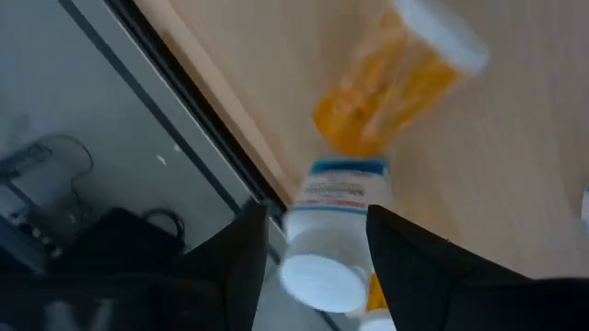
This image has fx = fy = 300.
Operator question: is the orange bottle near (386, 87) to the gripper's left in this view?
no
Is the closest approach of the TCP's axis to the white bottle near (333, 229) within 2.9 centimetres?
yes
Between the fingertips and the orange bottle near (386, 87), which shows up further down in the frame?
the fingertips
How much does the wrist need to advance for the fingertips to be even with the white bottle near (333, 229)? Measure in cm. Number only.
2.1
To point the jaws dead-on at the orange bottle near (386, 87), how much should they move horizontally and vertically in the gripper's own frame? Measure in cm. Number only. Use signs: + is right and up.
2.6, 4.5
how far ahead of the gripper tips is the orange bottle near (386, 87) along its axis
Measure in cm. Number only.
2.5
